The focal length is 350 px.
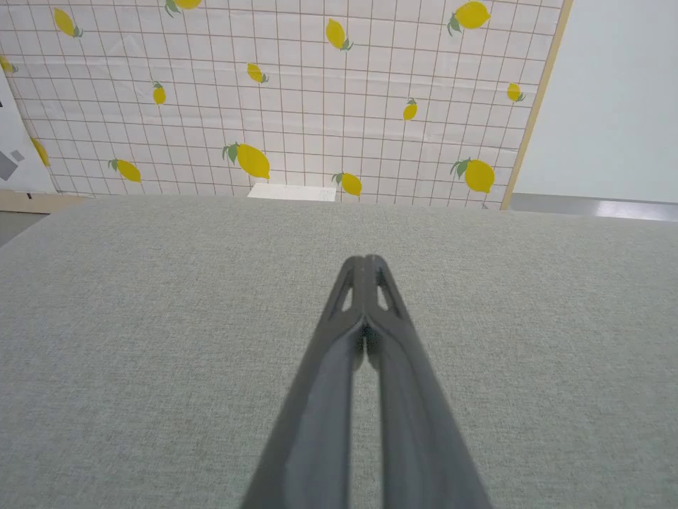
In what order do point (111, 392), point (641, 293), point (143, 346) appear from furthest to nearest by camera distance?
point (641, 293)
point (143, 346)
point (111, 392)

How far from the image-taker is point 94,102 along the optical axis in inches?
32.16

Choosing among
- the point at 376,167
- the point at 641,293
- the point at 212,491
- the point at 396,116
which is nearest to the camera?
the point at 212,491

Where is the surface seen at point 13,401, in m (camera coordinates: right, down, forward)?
(-0.186, 0.084, 0.195)

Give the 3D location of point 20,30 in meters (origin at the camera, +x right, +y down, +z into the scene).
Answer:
(-0.705, -0.493, 0.723)

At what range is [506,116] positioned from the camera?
787 mm

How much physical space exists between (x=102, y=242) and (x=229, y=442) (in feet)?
0.805

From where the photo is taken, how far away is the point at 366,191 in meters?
0.922

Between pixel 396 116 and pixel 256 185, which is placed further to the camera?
pixel 256 185

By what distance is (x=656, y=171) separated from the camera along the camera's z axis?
3.353 feet

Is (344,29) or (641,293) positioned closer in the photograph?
(641,293)

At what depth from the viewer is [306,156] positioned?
87.3cm

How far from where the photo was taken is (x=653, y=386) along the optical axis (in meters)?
0.203

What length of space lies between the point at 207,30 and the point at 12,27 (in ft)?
1.447

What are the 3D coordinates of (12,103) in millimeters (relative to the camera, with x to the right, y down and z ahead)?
(-802, -369, 819)

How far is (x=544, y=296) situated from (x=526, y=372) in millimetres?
83

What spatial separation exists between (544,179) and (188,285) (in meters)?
1.128

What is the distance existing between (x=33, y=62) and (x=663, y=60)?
1.579 meters

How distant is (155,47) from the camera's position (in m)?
0.740

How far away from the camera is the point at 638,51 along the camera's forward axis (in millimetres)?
834

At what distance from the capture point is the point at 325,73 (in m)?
0.757

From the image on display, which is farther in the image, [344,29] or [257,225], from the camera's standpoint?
[344,29]

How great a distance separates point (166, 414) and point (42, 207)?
1143mm
